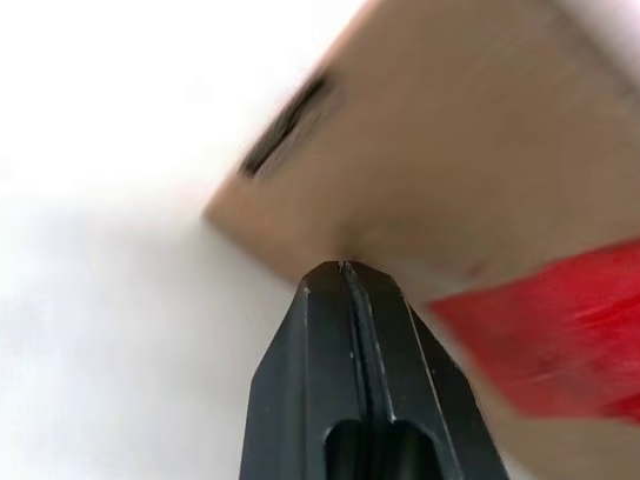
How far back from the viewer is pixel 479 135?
64 mm

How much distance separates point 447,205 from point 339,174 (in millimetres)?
18

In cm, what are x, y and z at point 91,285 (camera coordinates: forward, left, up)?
(9.1, 4.5, -0.9)

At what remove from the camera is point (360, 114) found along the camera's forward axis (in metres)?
0.07

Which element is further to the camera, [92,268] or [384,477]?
[92,268]

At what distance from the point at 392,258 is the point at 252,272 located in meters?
0.03

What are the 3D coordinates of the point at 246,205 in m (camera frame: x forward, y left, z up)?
(0.092, 0.015, 0.007)

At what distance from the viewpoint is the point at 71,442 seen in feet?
0.28

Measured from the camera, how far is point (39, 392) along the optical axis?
0.09m

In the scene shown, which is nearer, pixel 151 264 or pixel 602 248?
pixel 602 248

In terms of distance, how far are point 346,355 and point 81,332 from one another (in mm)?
57

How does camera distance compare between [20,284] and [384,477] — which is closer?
[384,477]

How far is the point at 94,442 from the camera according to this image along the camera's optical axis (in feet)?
0.28

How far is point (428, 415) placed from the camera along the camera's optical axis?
0.189 feet

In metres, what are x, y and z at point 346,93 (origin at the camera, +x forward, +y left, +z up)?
(0.068, -0.004, 0.021)

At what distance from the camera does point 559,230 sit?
0.228ft

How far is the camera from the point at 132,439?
8.8 cm

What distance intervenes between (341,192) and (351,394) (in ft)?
0.12

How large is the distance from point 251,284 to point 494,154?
5.9 centimetres

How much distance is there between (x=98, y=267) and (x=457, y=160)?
71mm

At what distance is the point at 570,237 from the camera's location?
69 mm
